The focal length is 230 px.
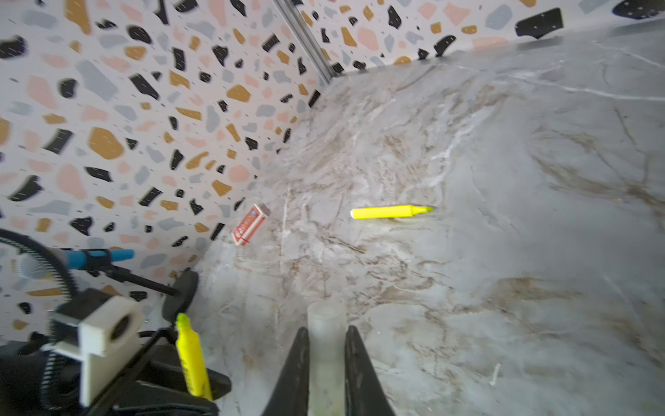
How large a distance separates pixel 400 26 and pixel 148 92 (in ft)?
1.917

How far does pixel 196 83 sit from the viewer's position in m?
0.585

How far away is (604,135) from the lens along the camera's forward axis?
0.785 ft

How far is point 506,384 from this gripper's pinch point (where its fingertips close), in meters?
0.199

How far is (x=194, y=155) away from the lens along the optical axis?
0.625 meters

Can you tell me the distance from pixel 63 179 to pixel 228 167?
336 millimetres

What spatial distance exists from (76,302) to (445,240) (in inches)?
14.00

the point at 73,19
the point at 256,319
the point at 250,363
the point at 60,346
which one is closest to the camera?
the point at 60,346

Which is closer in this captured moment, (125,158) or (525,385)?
(525,385)

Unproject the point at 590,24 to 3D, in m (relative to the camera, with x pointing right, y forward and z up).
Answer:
(0.364, 0.322, 0.234)

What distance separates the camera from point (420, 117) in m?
0.410

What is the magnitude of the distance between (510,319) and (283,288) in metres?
0.306

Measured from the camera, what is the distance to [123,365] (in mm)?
220

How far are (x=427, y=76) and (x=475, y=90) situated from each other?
113mm

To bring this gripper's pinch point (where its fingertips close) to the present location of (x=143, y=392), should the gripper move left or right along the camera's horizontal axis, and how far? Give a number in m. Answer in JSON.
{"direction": "left", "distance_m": 0.156}

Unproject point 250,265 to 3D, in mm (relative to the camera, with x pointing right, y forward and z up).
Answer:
(-161, 486, -116)

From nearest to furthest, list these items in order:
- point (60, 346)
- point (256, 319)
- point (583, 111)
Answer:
point (60, 346), point (583, 111), point (256, 319)

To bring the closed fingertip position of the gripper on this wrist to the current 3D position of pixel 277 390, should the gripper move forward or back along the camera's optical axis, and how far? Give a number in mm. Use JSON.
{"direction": "back", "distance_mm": 35}

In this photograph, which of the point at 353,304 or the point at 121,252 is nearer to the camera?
the point at 353,304

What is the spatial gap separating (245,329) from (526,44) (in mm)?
627

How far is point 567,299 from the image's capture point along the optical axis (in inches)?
7.73

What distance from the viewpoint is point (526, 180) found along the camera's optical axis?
0.260 m

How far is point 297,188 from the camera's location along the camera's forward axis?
0.525 metres

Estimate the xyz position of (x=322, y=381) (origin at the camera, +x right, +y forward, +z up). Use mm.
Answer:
(-1, 67, -47)

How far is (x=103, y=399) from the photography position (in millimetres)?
196

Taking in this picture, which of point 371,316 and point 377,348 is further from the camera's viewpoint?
point 371,316

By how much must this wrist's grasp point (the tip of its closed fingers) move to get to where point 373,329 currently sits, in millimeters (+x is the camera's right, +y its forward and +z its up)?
(56, 182, -87)
